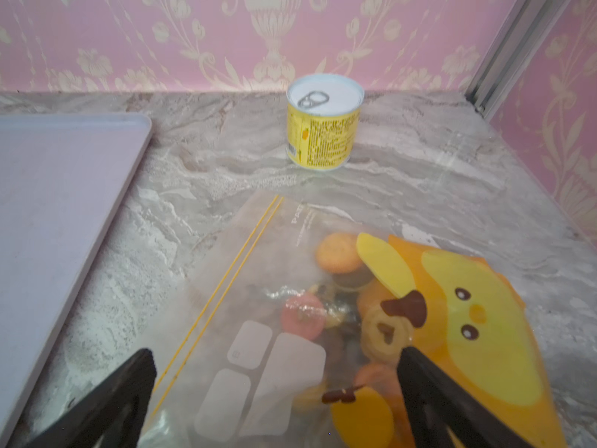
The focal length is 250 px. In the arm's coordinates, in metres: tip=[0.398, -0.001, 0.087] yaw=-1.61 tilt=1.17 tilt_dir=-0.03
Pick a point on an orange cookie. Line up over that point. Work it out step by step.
Orange cookie: pixel (338, 258)
Where the gripper would land: (275, 384)
Offset right in the image: about 0.046 m
Offset up in the image: about 0.078 m
Image right, in the arm's axes = (cos(yaw), sin(yaw)) = (cos(-1.61), sin(-1.61)) = (-0.039, -0.999)
Image up, in the arm's axes = (-sin(yaw), cos(yaw)) = (0.999, -0.039)
Move = offset right * image right + offset up * image up = 0.046 * (-0.039, -0.999) + 0.078 * (0.999, -0.039) = (0.076, -0.049) m
Target = tip + move = (0.398, -0.001) + (0.076, -0.049) = (0.474, -0.050) m
Distance to move = sqrt(0.076^2 + (-0.049)^2) = 0.090 m
Lined up to begin with (within 0.02 m)? 0.090 >= 0.02, so no
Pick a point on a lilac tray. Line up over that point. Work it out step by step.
Lilac tray: pixel (22, 181)
Where the gripper would land: (275, 384)
Offset right in the image: about -0.267 m
Offset up in the image: about 0.173 m
Image right, in the arm's axes = (cos(yaw), sin(yaw)) = (cos(-1.61), sin(-1.61)) = (-0.039, -0.999)
Image up, in the arm's axes = (-sin(yaw), cos(yaw)) = (0.999, -0.039)
Move = offset right * image right + offset up * image up = -0.267 * (-0.039, -0.999) + 0.173 * (0.999, -0.039) = (0.183, 0.260) m
Target = tip + move = (0.398, -0.001) + (0.183, 0.260) = (0.581, 0.259) m
Distance to move = sqrt(0.183^2 + 0.260^2) = 0.318 m
Lined up to begin with (within 0.02 m)? 0.318 >= 0.02, so no
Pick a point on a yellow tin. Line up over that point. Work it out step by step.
Yellow tin: pixel (326, 97)
Where the gripper would land: (275, 384)
Offset right in the image: about 0.047 m
Offset up in the image: about 0.216 m
Image right, in the arm's axes = (cos(yaw), sin(yaw)) = (cos(-1.61), sin(-1.61)) = (-0.039, -0.999)
Image up, in the arm's axes = (-sin(yaw), cos(yaw)) = (0.999, -0.039)
Move = offset right * image right + offset up * image up = 0.047 * (-0.039, -0.999) + 0.216 * (0.999, -0.039) = (0.214, -0.055) m
Target = tip + move = (0.398, -0.001) + (0.214, -0.055) = (0.612, -0.056) m
Distance to move = sqrt(0.214^2 + (-0.055)^2) = 0.221 m
Lined up to begin with (within 0.02 m)? 0.221 >= 0.02, so no
